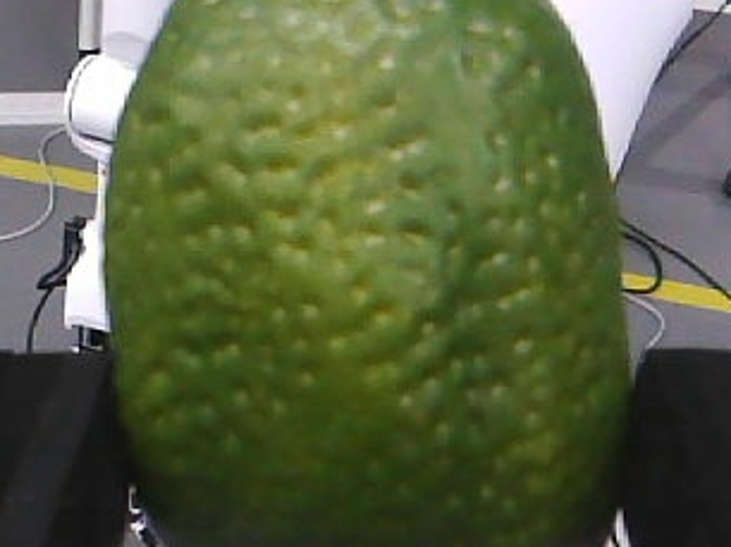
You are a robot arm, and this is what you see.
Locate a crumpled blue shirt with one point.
Can't see any crumpled blue shirt

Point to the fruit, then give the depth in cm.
(373, 304), 10.3 cm

